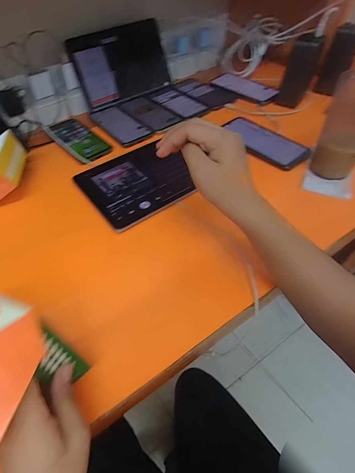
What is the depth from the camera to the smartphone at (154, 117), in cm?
63.8
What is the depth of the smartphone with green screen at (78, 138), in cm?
58.7
